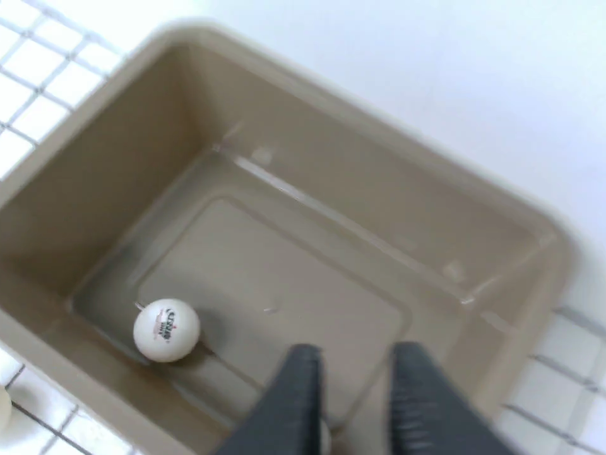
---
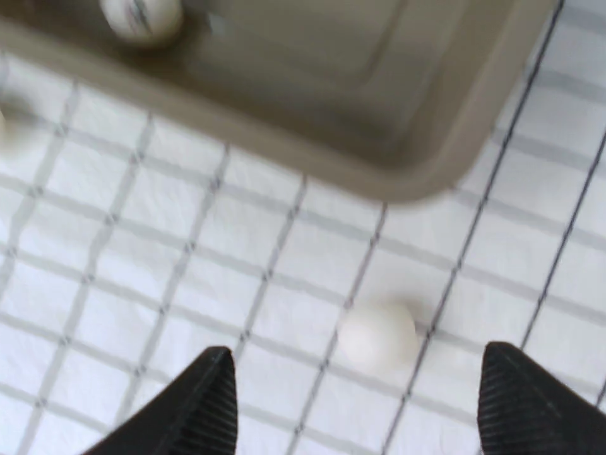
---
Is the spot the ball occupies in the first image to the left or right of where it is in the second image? left
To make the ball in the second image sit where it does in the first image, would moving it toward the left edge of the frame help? yes
